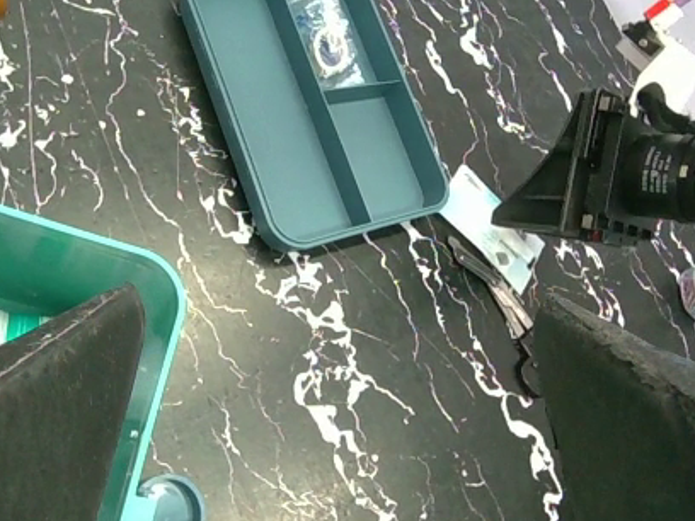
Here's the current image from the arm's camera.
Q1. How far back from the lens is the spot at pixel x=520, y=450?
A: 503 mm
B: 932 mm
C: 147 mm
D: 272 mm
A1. A

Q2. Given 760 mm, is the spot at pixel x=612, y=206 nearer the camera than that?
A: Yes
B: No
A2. A

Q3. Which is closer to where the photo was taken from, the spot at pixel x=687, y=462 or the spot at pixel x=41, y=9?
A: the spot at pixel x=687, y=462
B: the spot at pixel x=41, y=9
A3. A

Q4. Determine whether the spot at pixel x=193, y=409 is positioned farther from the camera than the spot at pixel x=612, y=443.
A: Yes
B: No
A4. A

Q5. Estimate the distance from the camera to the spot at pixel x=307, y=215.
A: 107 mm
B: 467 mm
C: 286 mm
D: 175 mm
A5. B

